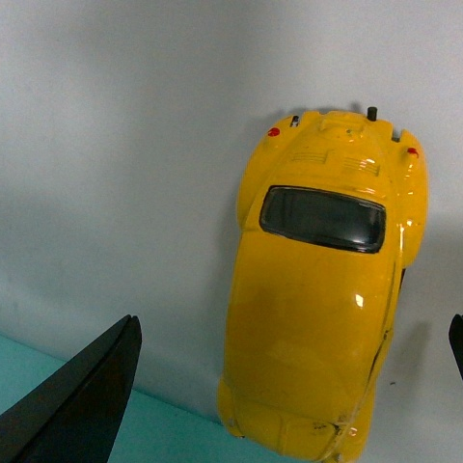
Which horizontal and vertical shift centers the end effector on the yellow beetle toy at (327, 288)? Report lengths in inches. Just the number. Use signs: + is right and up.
(0.2, 0.8)
